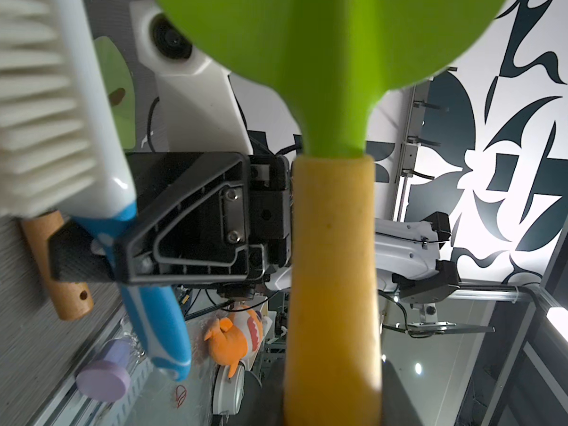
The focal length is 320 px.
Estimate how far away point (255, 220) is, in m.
0.183
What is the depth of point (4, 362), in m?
0.216
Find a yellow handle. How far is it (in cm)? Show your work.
Location: (332, 385)
Opposite edges: (289, 324), (378, 324)
Apparent span = 378 - 289 = 89 px
True span ≈ 1.9 cm
Depth = focal length * true span / apparent span = 320 * 1.9 / 89 = 6.8 cm
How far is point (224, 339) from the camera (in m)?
0.690
